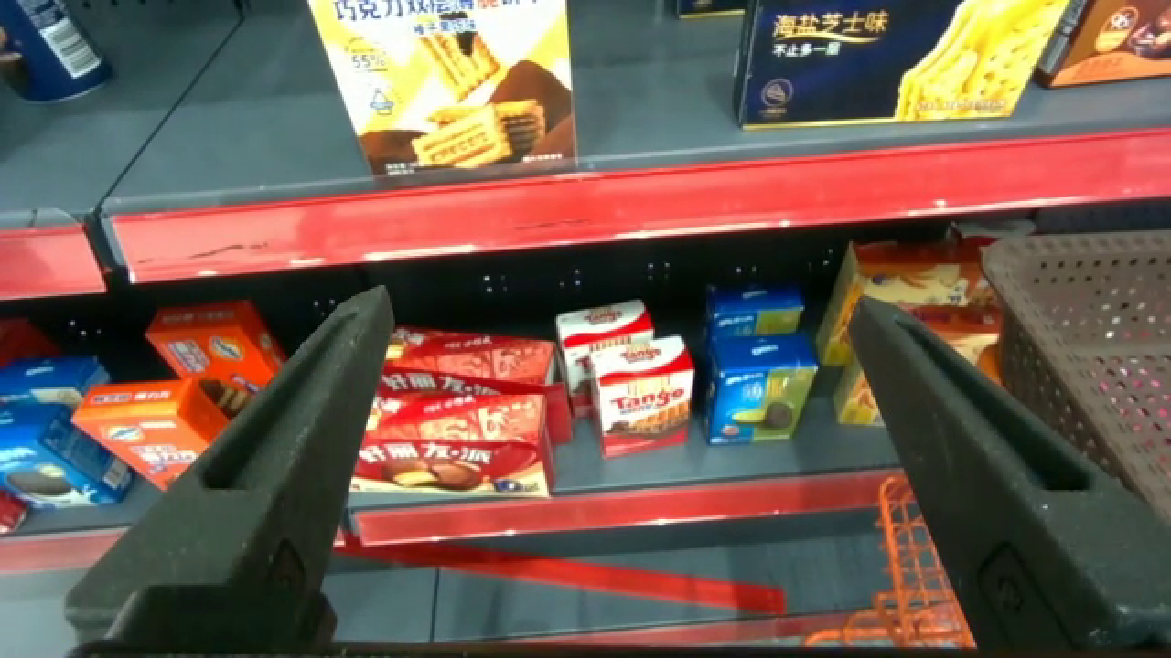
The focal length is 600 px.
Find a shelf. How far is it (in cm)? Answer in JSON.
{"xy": [547, 209], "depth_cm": 33.3}
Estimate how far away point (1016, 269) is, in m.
0.37
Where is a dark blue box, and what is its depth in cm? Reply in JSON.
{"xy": [879, 53], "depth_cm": 31.9}
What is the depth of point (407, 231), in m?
0.34
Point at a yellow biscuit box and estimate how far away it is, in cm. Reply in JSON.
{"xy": [440, 74], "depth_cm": 28.2}
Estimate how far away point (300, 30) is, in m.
0.48
